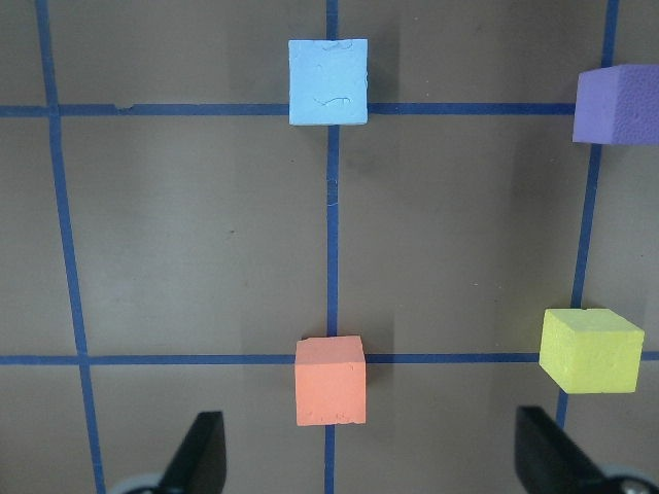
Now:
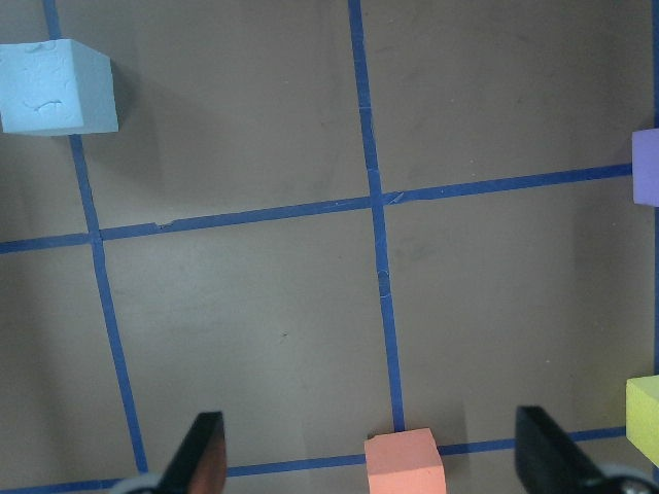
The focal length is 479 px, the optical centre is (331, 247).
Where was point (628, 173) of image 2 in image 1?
[571, 112]
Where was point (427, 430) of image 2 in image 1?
[357, 337]
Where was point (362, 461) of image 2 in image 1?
[293, 361]
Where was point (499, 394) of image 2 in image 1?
[428, 311]
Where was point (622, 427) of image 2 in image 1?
[536, 354]
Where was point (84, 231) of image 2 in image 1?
[43, 104]
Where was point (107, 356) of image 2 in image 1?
[55, 234]
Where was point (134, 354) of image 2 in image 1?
[82, 234]
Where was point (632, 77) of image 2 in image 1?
[586, 20]
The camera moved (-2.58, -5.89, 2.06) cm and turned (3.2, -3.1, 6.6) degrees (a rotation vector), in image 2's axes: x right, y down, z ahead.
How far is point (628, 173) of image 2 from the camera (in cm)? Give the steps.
Same point in image 1: (571, 112)
Lens distortion: small
With the camera's turn undone = (571, 112) rotated by (-3.2, 3.1, -6.6) degrees = (584, 109)
Disparity in y = 109 − 173 = -64 px
Pixels from centre = 109 − 247 = -138 px
Depth = (focal length × move down − pixels from centre × move ahead) ÷ disparity = (479 × (-5.89) − (-138) × 2.06) ÷ (-64) = (-2821.31 − (-284.28)) ÷ (-64) = -2537.03 ÷ (-64) = 39.6 cm
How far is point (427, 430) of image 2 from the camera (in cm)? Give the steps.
Same point in image 1: (357, 337)
Lens distortion: small
With the camera's turn undone = (357, 337) rotated by (-3.2, 3.1, -6.6) degrees = (395, 360)
Disparity in y = 360 − 430 = -70 px
Pixels from centre = 360 − 247 = 113 px
Depth = (focal length × move down − pixels from centre × move ahead) ÷ disparity = (479 × (-5.89) − 113 × 2.06) ÷ (-70) = (-2821.31 − 232.78) ÷ (-70) = -3054.09 ÷ (-70) = 43.6 cm
